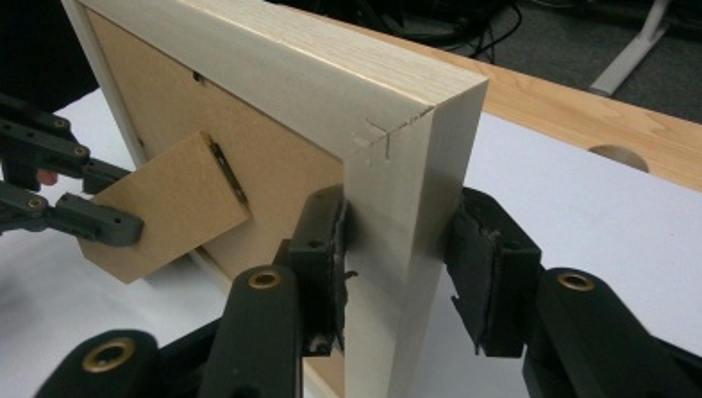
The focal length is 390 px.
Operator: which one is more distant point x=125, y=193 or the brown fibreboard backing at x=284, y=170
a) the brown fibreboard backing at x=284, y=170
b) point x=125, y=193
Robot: b
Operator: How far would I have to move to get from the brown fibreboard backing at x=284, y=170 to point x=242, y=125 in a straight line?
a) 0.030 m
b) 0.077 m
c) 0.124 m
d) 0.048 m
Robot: a
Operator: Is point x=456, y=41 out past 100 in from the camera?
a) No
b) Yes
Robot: a
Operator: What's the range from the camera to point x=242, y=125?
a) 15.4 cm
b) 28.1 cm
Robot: a
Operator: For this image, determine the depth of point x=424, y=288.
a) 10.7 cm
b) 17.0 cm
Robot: a
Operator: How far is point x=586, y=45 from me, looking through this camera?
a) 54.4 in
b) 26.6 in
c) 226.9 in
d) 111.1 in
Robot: a
